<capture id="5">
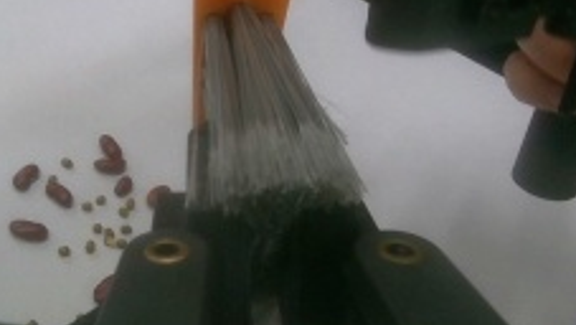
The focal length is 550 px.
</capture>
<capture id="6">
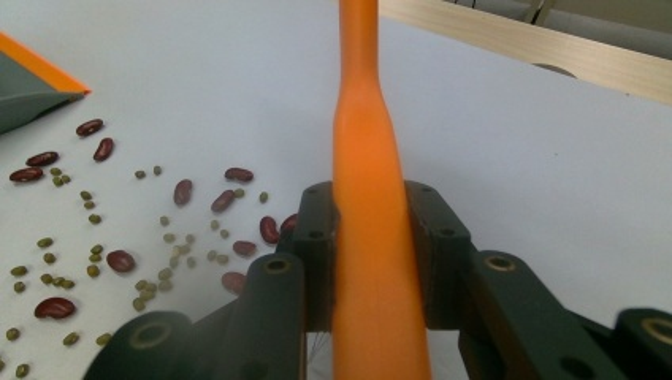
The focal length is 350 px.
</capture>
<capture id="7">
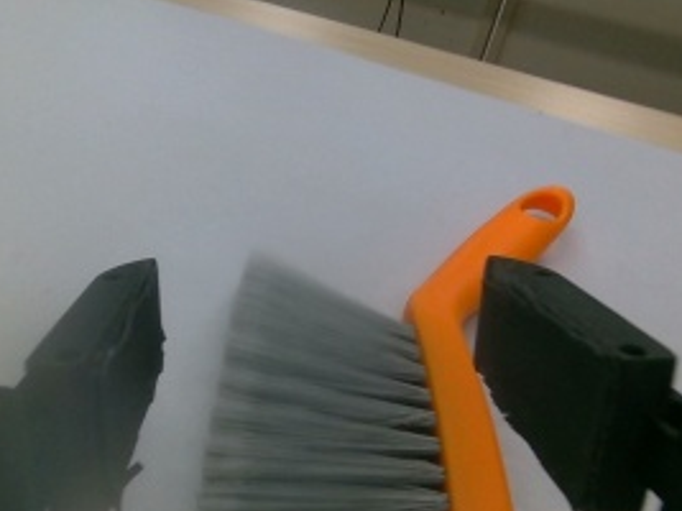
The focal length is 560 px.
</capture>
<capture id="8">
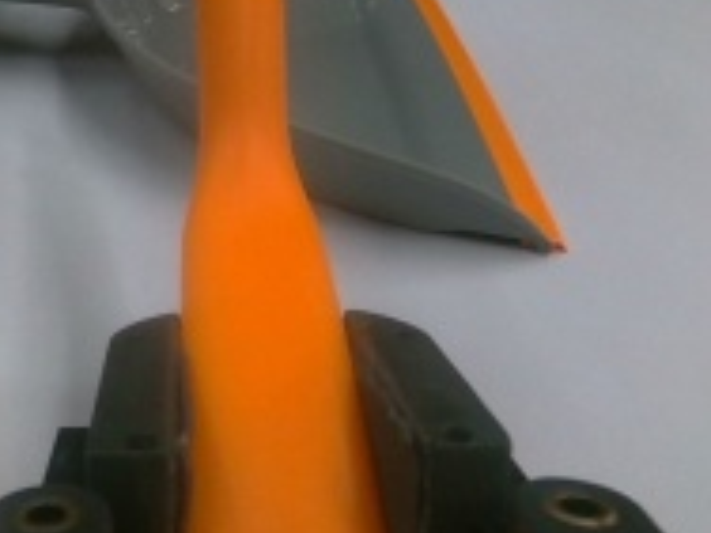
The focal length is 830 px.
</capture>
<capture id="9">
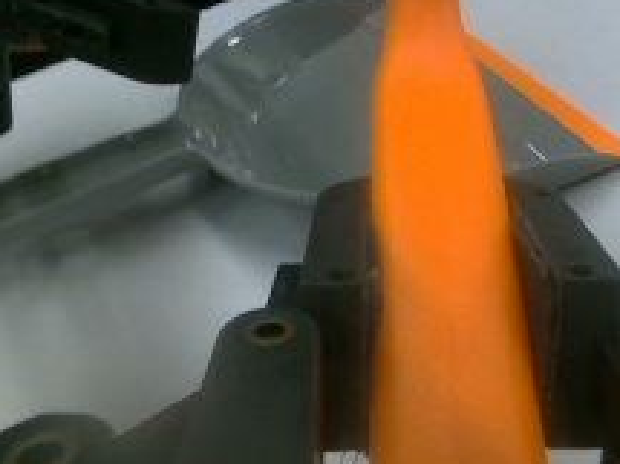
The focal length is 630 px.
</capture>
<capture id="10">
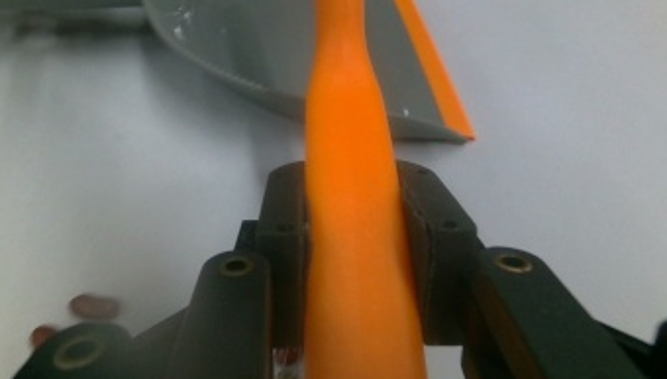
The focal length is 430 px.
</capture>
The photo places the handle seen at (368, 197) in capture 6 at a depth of 84 millimeters.
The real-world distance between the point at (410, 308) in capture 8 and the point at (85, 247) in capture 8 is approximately 88 millimeters.
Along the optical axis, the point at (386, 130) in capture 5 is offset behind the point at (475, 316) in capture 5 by 319 millimeters.
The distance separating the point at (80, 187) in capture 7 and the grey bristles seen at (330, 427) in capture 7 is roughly 151 millimeters.
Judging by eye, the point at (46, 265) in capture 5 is 220 millimeters from the camera.
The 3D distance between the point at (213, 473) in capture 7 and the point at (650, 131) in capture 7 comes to 366 millimeters.
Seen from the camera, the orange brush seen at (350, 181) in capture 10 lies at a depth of 84 millimeters.
